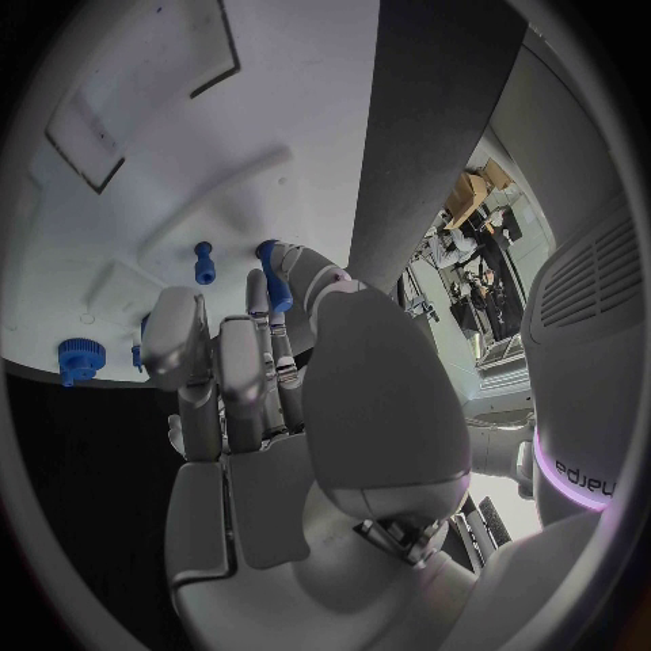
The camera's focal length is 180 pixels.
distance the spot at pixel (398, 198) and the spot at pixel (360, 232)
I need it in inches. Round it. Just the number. 2
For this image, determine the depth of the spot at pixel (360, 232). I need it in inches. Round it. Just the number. 8
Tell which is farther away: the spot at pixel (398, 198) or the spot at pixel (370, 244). spot at pixel (370, 244)
